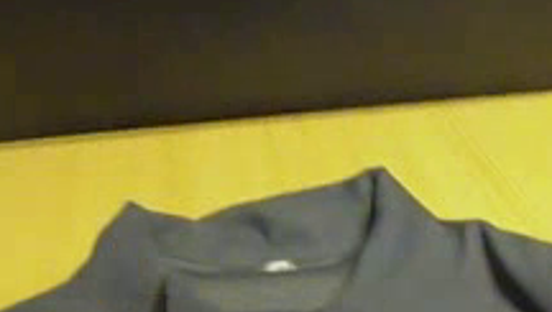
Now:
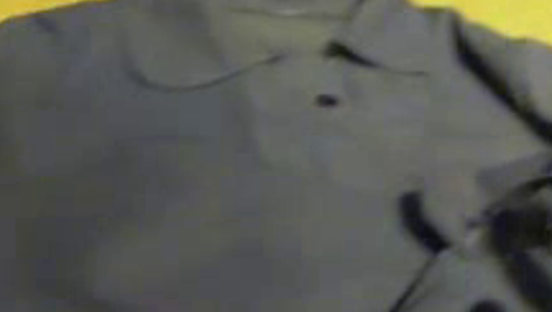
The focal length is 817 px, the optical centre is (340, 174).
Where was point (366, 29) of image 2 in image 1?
[377, 275]
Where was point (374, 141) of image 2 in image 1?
out of view
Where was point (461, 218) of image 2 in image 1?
out of view
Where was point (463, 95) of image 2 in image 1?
out of view
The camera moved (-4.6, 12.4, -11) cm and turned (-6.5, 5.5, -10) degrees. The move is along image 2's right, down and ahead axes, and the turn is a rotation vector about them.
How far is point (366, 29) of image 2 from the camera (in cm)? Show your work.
Match in image 1: (377, 275)
Lens distortion: too large to triangulate
Estimated depth ≈ 56.7 cm
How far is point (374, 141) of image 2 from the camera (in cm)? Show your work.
Match in image 1: out of view, so can't triangulate
Estimated depth ≈ 47.7 cm
